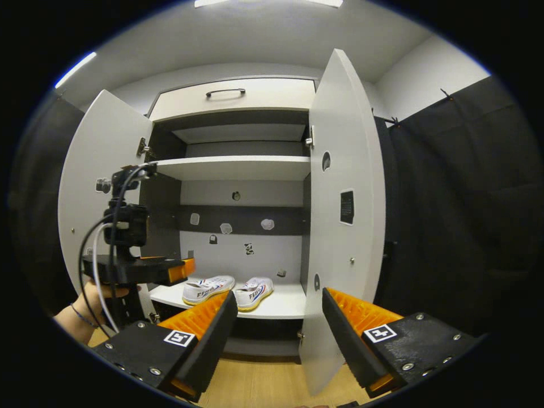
<question>Checking: how far is the spot at pixel (220, 222) from my camera right now (metres)?</question>
<answer>approx. 0.698 m</answer>
<question>For this image, determine the depth of the spot at pixel (186, 156). (Unit: metres)</question>
<answer>approx. 0.687 m</answer>
<question>Which has the larger depth value, the spot at pixel (241, 278) or the spot at pixel (330, 111)?</question>
<answer>the spot at pixel (241, 278)</answer>
<question>Has the spot at pixel (233, 175) got more than 0.3 m of space between it and the camera? True or false?</question>
<answer>true</answer>
<question>Estimate the distance that separates the spot at pixel (232, 158) and the spot at pixel (330, 111). (Unit: metres)</question>
<answer>approx. 0.277 m</answer>
